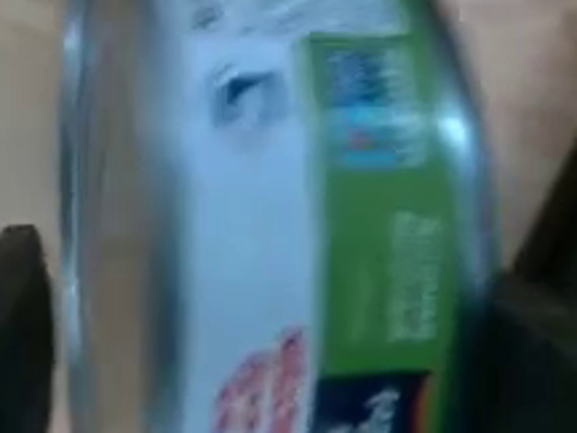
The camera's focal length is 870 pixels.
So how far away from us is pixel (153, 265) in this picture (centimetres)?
8 cm

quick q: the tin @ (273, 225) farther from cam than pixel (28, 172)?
no

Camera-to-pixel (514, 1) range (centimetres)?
16 cm

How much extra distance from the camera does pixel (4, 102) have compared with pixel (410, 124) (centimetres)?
6 cm

